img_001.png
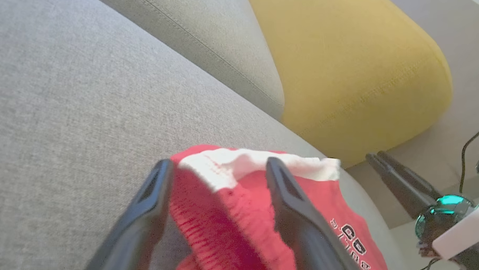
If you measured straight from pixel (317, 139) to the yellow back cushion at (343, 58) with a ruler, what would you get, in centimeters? 21.4 cm
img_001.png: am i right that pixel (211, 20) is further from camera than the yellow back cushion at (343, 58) no
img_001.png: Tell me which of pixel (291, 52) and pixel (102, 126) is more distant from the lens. pixel (291, 52)
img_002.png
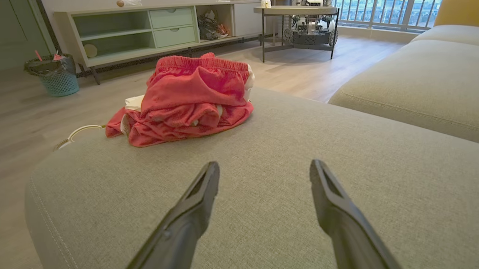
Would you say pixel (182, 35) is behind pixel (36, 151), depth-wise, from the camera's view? yes
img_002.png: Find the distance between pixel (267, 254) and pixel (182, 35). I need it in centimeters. 236.9 cm
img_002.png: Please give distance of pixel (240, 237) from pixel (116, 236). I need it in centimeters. 13.1 cm
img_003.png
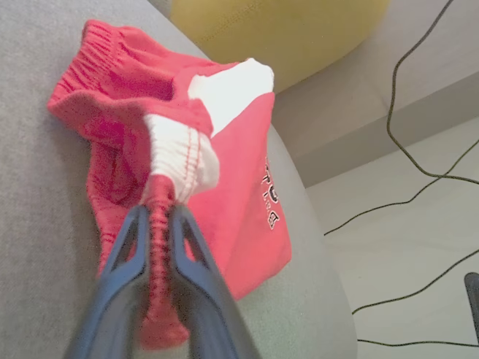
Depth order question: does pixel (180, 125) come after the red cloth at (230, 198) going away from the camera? no
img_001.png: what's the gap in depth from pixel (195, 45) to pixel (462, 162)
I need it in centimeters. 23.9 cm
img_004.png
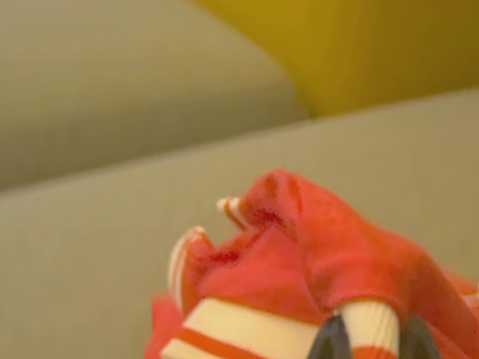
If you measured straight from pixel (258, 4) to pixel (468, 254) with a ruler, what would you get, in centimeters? 50.3 cm
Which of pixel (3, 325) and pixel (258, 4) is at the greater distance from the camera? pixel (258, 4)
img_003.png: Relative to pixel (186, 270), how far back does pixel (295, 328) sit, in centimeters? 29.0 cm
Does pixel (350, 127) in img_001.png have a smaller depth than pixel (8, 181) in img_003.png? no
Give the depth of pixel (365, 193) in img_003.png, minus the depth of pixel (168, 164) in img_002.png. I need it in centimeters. 67.1 cm
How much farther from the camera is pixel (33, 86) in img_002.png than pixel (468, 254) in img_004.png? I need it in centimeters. 163.9 cm
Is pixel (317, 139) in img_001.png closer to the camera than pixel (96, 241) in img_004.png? no
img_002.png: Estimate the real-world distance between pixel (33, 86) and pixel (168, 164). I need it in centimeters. 229.6 cm
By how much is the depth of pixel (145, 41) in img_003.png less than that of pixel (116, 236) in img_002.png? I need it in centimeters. 3.6 cm
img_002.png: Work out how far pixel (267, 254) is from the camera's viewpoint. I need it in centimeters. 19.0 cm
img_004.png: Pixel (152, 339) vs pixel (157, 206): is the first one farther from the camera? no
